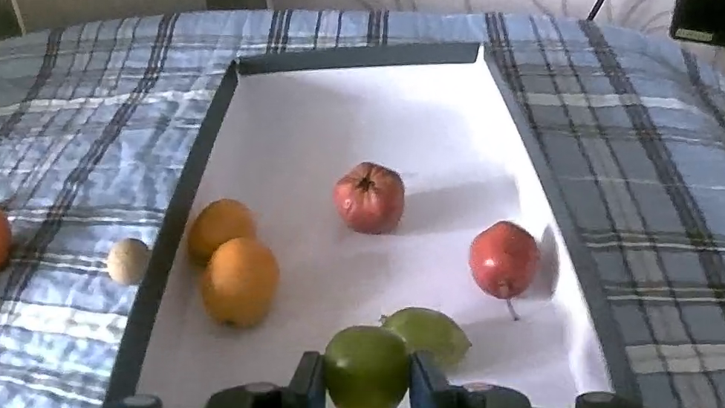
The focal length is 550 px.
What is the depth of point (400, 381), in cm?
14.2
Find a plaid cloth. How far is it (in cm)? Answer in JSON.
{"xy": [76, 126], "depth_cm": 39.4}
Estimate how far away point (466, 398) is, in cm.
10.1
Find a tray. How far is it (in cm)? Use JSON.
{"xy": [290, 122], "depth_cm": 35.4}
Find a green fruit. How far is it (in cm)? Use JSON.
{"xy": [422, 328], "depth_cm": 19.8}
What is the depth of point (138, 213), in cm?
30.7
